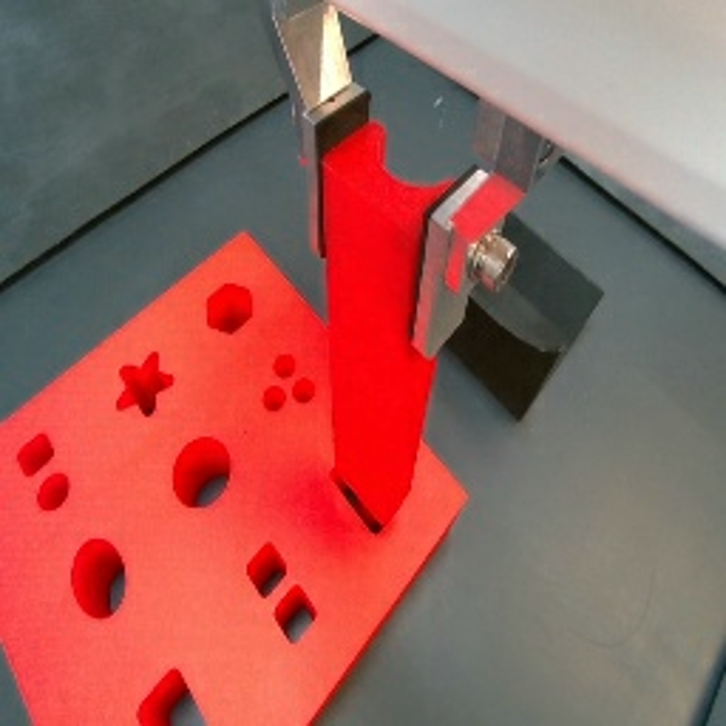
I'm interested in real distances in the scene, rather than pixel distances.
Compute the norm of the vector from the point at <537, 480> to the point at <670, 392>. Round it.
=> 14cm
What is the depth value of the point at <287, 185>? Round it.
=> 44cm
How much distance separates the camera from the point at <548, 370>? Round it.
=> 30cm
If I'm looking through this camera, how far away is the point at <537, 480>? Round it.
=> 33cm
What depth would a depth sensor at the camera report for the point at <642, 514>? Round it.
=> 32cm
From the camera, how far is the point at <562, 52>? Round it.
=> 7cm
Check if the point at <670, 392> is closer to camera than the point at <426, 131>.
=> yes
